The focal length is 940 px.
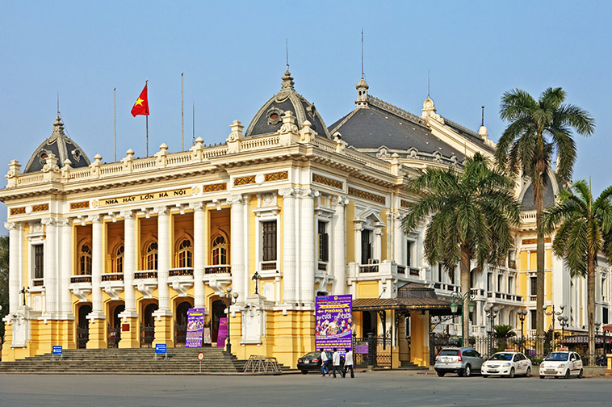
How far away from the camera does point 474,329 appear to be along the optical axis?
7173cm

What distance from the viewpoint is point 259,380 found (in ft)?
133

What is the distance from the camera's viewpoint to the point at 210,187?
57.0 meters

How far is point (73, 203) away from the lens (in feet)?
207

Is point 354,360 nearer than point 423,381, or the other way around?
point 423,381

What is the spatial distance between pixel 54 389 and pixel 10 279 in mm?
34909

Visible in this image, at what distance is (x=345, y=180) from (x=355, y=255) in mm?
4728

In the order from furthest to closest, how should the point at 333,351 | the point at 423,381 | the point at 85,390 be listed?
the point at 333,351, the point at 423,381, the point at 85,390

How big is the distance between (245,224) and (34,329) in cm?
1802

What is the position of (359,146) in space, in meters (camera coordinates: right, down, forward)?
(4.35, -4.61, 76.22)

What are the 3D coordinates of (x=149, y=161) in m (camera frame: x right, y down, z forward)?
(-9.97, -2.71, 60.06)

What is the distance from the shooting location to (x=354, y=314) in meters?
56.6

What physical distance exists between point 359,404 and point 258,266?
1185 inches

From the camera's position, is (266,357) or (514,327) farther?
(514,327)

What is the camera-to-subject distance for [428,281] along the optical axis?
6058cm

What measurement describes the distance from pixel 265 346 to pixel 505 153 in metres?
17.1

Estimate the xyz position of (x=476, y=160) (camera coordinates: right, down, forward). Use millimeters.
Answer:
(9323, -2358, 51355)

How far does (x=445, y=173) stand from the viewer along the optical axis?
2007 inches

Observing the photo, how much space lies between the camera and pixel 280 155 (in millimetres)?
52269

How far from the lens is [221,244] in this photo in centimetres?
6155

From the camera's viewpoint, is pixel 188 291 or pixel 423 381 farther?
pixel 188 291

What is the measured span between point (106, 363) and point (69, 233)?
11653 mm

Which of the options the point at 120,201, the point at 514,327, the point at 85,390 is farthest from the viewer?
the point at 514,327
